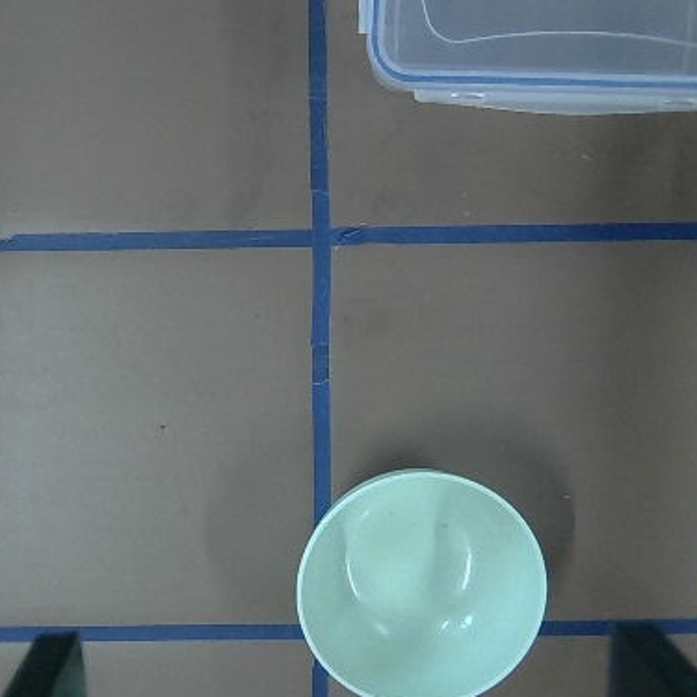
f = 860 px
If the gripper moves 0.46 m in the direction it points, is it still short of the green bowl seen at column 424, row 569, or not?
no
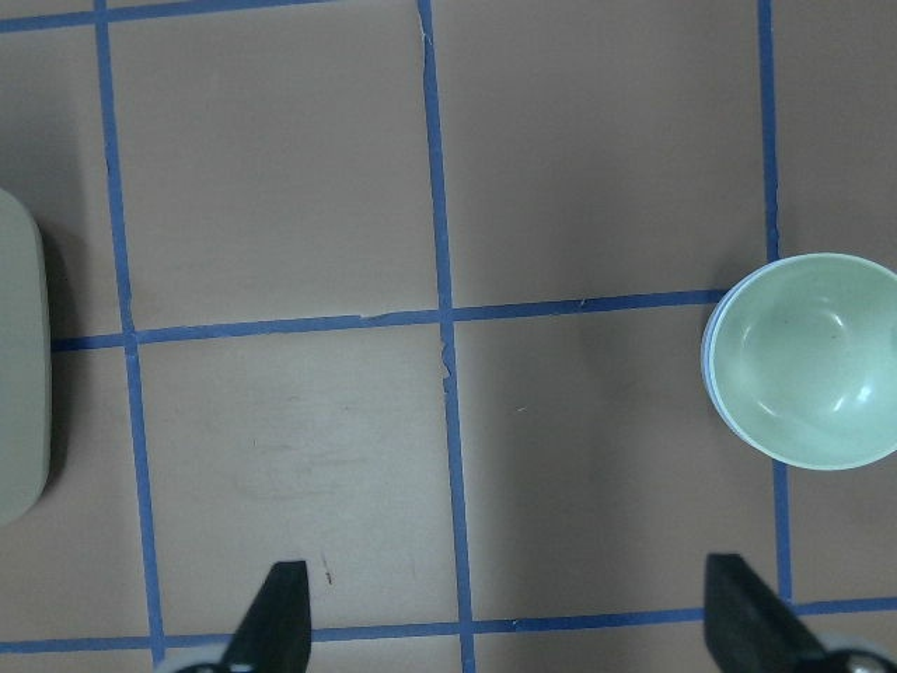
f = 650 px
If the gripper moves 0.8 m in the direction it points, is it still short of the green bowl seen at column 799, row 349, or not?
no
